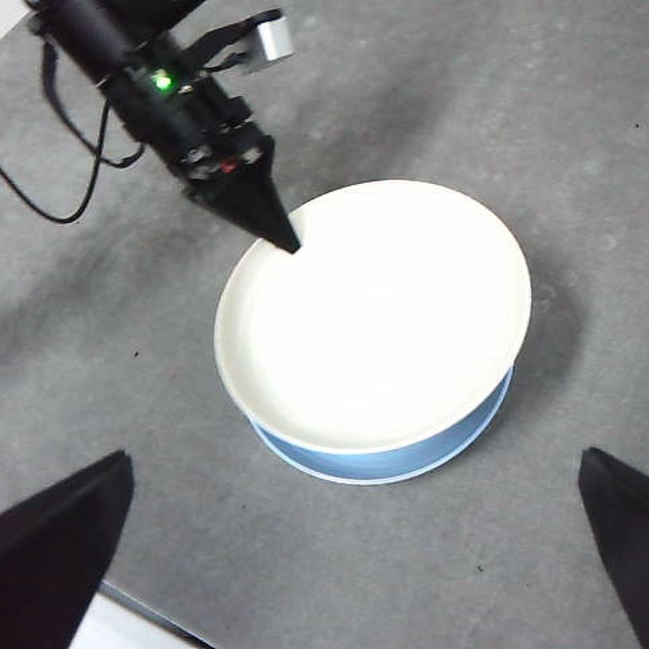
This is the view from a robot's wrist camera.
[request] Is the gripper positioned left of the blue plate near <396, 465>?
[reply] Yes
[request] If the white plate near <361, 341> marks the destination, how far should the blue plate near <396, 465> travel left/right, up/down and forward/back as the camera sees it?
[reply] Left 0.9 inches, up 3.0 inches and forward 0.9 inches
